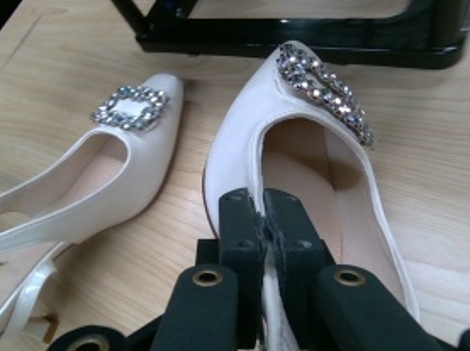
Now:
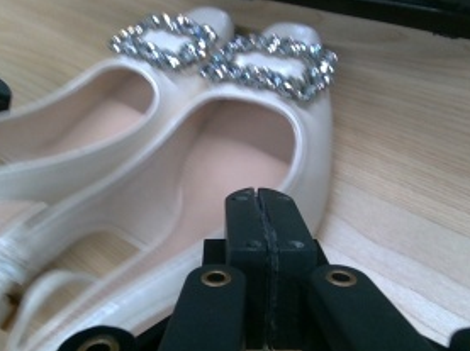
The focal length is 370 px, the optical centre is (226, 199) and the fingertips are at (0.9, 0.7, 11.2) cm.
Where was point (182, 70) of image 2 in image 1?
[145, 128]
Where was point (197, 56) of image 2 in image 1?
[154, 115]
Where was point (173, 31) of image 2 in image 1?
[136, 99]
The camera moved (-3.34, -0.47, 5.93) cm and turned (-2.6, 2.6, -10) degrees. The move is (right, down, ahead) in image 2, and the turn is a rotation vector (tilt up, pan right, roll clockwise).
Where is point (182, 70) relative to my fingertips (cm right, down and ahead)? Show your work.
In image 1: (145, 128)
Lens distortion: small
Without the rotation = (145, 128) rotated by (2.6, -2.6, 10) degrees = (142, 95)
Disparity in x = 142 − 182 = -40 px
Pixels from centre = 142 − 226 = -84 px
Depth = (focal length × move right − pixels from centre × move ahead) / disparity = (370 × (-3.34) − (-84) × 5.93) / (-40) = (-1235.8 − (-498.12)) / (-40) = -737.68 / (-40) = 18.4 cm
Right of the camera = (x − centre x) × depth / focal length = (182 − 226) × 18.4 / 370 = -2.2 cm
Down from the camera = (y − centre y) × depth / focal length = (70 − 199) × 18.4 / 370 = -6.4 cm
Offset = (right, down, depth) − fingertips = (-2.2, -6.4, 18.4) − (0.9, 0.7, 11.2) = (-3.1, -7.1, 7.2) cm
Between the fingers? no
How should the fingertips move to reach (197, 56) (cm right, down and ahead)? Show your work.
In image 1: (154, 115)
Lens distortion: small
Without the rotation = (154, 115) rotated by (2.6, -2.6, 10) degrees = (153, 83)
Disparity in x = 153 − 197 = -44 px
Pixels from centre = 153 − 226 = -73 px
Depth = (focal length × move right − pixels from centre × move ahead) / disparity = (370 × (-3.34) − (-73) × 5.93) / (-44) = (-1235.8 − (-432.89)) / (-44) = -802.91 / (-44) = 18.2 cm
Right of the camera = (x − centre x) × depth / focal length = (197 − 226) × 18.2 / 370 = -1.4 cm
Down from the camera = (y − centre y) × depth / focal length = (56 − 199) × 18.2 / 370 = -7.0 cm
Offset = (right, down, depth) − fingertips = (-1.4, -7.0, 18.2) − (0.9, 0.7, 11.2) = (-2.3, -7.7, 7.0) cm
Between the fingers? no
